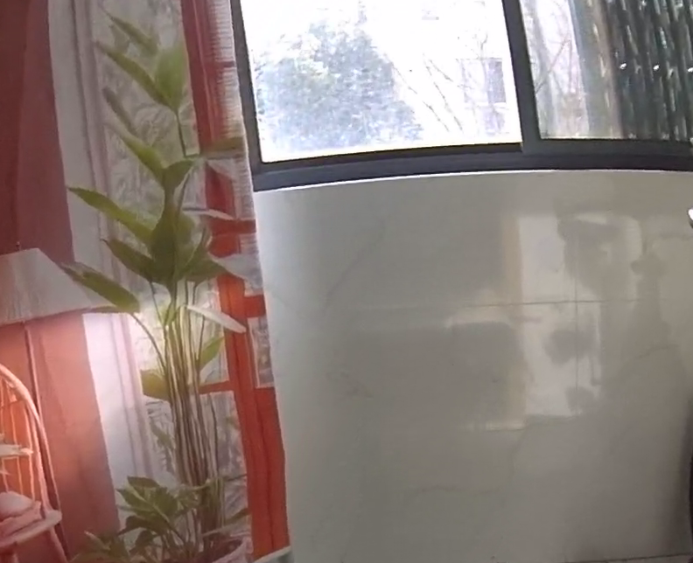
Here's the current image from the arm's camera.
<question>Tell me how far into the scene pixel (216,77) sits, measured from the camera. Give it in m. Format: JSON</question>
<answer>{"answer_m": 1.26}</answer>
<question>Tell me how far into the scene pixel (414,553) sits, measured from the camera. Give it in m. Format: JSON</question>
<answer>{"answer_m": 1.57}</answer>
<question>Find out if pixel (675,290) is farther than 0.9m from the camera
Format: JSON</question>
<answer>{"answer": true}</answer>
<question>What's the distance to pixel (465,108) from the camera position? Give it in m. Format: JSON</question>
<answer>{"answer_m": 1.60}</answer>
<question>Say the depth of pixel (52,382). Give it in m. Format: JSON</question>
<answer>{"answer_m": 1.04}</answer>
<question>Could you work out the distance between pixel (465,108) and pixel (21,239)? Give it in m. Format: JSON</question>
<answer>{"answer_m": 1.09}</answer>
